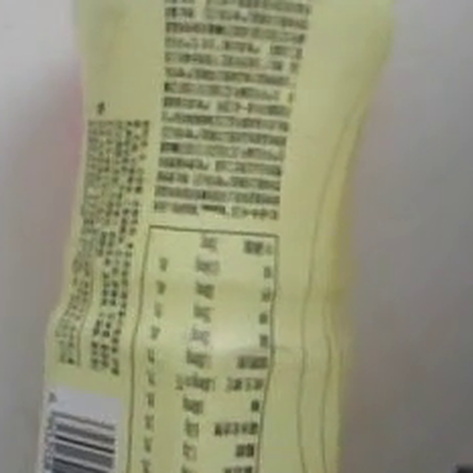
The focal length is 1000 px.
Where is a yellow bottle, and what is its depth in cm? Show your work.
Pixel: (199, 340)
Opposite edges: (46, 346), (344, 370)
Size in the image = √((344 - 46)² + (370 - 346)²) = 299 px
Real size ≈ 5.7 cm
Depth = focal length · real size / size in the image = 1000 · 5.7 / 299 = 19.1 cm
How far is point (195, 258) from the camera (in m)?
0.176
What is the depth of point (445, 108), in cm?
22.5
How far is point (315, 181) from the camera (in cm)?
17.7
